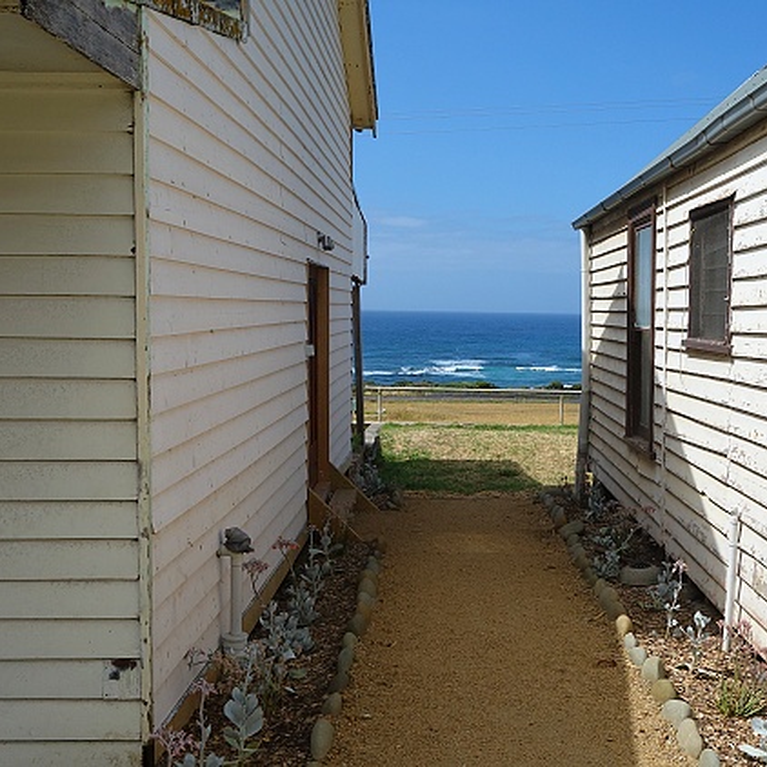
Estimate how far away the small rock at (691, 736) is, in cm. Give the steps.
Endpoints: (681, 721), (697, 759)
Real size ≈ 18.6 cm
Apparent size = √((697 - 681)² + (759 - 721)²) = 41 px
Focal length ≈ 960 px
Distance from the camera = focal length × real size / apparent size = 960 × 18.6 / 41 = 435.5 cm
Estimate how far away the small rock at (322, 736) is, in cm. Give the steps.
Endpoints: (326, 716), (318, 761)
Real size ≈ 20.8 cm
Apparent size = √((326 - 318)² + (761 - 716)²) = 46 px
Distance from the camera = focal length × real size / apparent size = 960 × 20.8 / 46 = 434.1 cm
